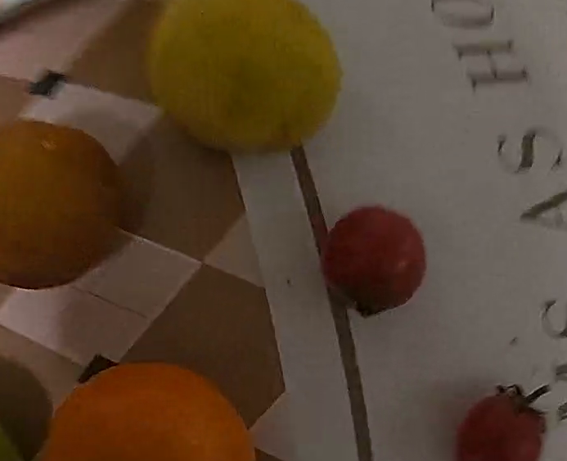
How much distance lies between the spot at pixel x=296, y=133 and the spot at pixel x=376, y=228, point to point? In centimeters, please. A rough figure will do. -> 3cm
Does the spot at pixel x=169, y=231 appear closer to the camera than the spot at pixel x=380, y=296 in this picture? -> no
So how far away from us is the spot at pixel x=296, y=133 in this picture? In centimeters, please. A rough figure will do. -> 13cm
